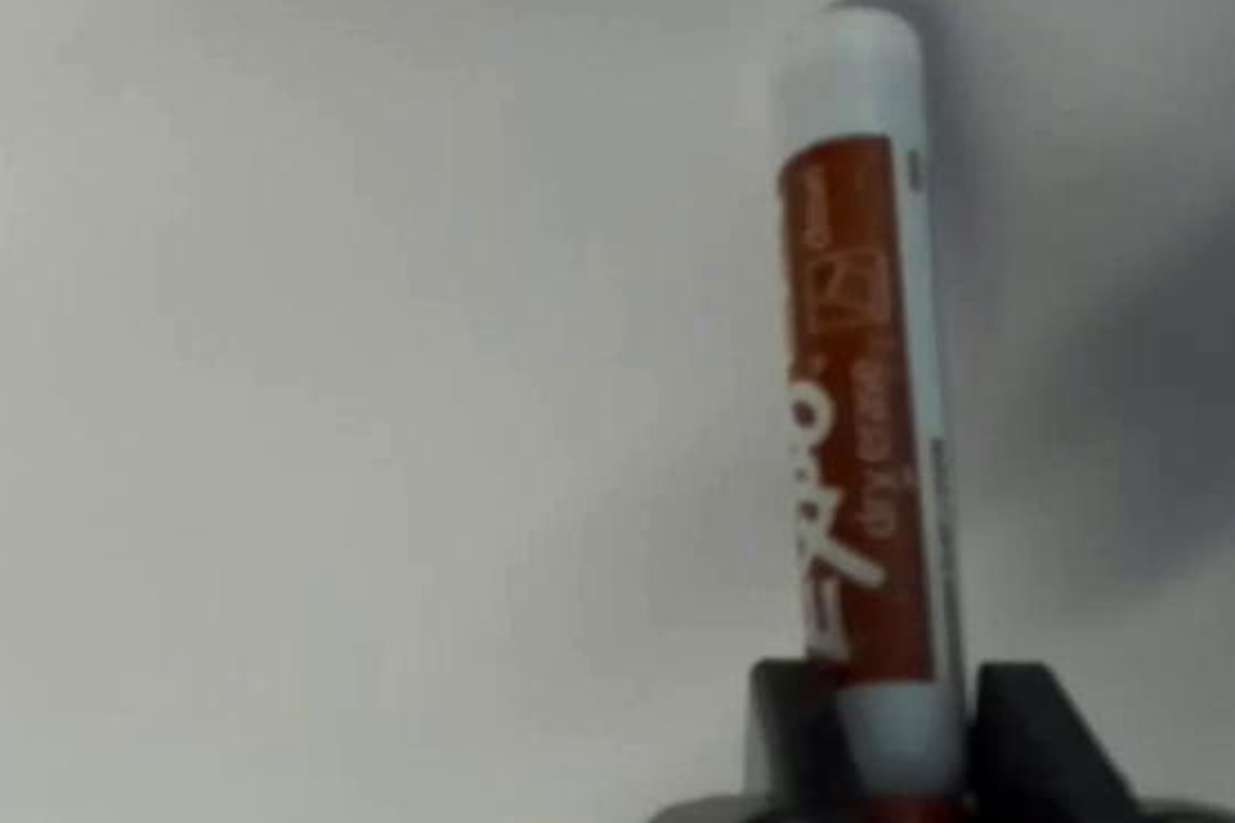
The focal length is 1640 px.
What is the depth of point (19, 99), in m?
0.202
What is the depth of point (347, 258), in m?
0.213
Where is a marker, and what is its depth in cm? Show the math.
Position in the image: (880, 625)
Endpoints: (794, 525), (948, 514)
Size in pixels = sqrt((948 - 794)^2 + (525 - 514)^2) = 154 px
Physical size: about 1.6 cm
Distance = focal length * physical size / size in pixels = 1640 * 1.6 / 154 = 17.0 cm
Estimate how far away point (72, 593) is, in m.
0.232
